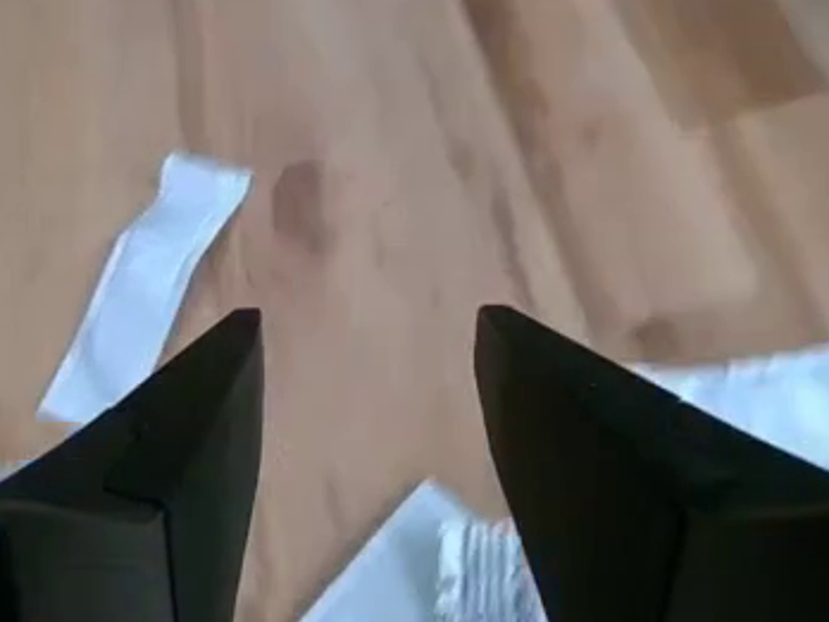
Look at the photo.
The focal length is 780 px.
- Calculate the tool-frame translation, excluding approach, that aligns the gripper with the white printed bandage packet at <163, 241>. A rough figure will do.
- left 5 cm; down 4 cm
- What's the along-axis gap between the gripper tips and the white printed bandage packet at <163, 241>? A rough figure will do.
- 12 cm
